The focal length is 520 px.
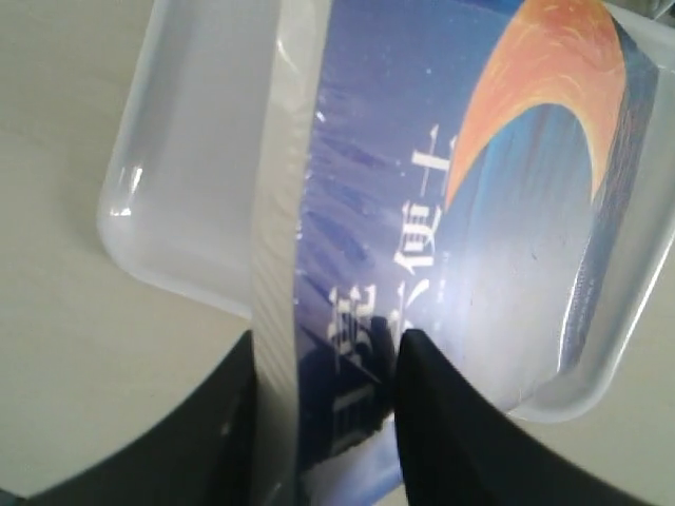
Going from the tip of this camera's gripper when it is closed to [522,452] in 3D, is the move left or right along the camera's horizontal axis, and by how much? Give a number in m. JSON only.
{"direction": "right", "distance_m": 0.026}

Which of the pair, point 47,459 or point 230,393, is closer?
point 230,393

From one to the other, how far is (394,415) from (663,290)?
206mm

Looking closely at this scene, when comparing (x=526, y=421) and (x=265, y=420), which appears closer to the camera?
(x=265, y=420)

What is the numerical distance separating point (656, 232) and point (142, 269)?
0.250 meters

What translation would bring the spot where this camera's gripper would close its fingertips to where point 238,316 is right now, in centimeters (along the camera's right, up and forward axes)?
(-4.9, -1.2, 14.4)

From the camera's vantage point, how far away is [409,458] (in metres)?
0.099

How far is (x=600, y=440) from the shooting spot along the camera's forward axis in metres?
0.264

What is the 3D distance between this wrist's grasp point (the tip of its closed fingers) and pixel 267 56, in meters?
0.171

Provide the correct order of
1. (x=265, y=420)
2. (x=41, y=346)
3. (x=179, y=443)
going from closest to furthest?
(x=179, y=443), (x=265, y=420), (x=41, y=346)

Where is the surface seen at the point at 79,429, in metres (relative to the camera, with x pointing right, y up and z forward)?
(-0.135, -0.105, 0.277)

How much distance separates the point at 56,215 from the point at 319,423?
0.704 ft

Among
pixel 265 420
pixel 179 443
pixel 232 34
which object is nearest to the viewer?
pixel 179 443

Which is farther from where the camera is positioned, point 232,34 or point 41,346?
point 41,346

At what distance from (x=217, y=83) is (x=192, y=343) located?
0.428 feet

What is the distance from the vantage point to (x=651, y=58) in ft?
0.784

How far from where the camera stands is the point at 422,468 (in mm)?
89

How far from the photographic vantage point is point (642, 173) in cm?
24.8

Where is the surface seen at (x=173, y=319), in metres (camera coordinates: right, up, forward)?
(-0.083, -0.046, 0.267)

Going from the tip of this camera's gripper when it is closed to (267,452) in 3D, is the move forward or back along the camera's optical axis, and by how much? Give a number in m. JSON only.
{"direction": "back", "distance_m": 0.019}

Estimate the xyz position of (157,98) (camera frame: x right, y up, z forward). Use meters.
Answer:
(-0.085, 0.063, 0.249)

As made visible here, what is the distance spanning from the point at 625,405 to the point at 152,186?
0.850 feet

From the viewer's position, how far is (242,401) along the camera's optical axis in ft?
0.281

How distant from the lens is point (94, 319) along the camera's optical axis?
268 mm

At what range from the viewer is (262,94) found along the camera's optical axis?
0.810 ft

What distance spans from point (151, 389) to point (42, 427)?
0.063 meters

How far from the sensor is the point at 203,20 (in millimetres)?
243
